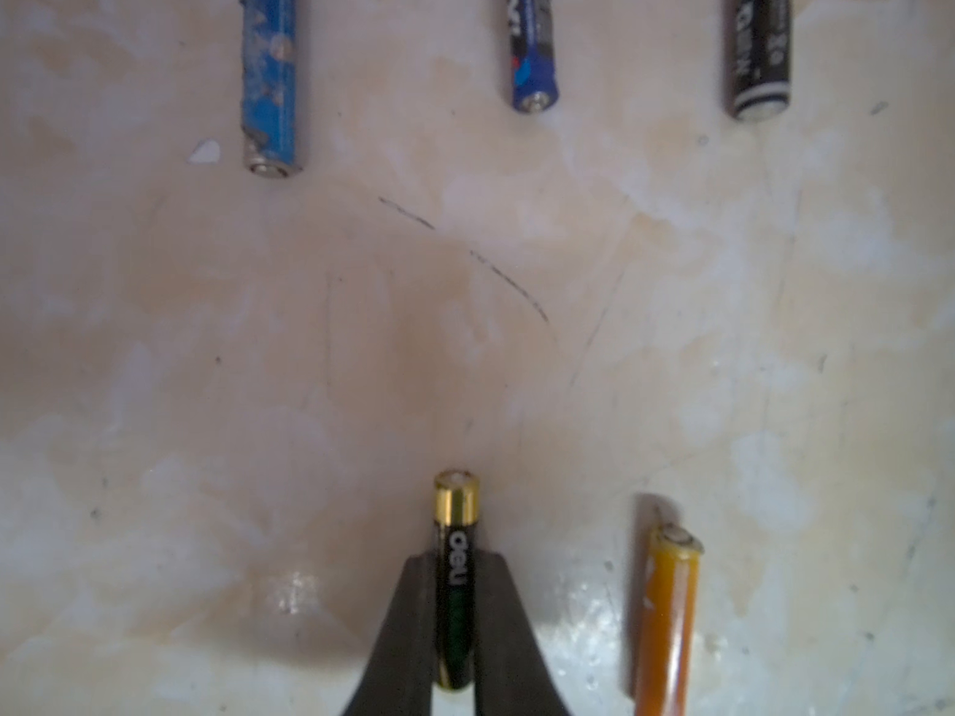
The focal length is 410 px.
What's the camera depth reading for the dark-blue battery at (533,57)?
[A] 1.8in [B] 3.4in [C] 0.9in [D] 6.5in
[B] 3.4in
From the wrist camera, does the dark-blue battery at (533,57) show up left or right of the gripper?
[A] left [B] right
[B] right
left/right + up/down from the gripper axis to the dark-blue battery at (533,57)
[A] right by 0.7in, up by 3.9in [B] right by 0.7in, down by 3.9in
[A] right by 0.7in, up by 3.9in
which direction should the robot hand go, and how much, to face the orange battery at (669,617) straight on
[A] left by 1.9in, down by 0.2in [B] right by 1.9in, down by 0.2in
[B] right by 1.9in, down by 0.2in
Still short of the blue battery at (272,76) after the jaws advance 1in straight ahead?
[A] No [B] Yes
[B] Yes
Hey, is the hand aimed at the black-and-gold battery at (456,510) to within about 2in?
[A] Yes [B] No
[A] Yes
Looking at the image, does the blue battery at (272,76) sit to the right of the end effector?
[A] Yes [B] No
[B] No
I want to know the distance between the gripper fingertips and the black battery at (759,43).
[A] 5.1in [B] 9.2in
[A] 5.1in
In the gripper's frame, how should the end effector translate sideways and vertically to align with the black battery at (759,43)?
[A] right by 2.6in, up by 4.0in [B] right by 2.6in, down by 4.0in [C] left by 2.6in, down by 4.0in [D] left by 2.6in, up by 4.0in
[A] right by 2.6in, up by 4.0in
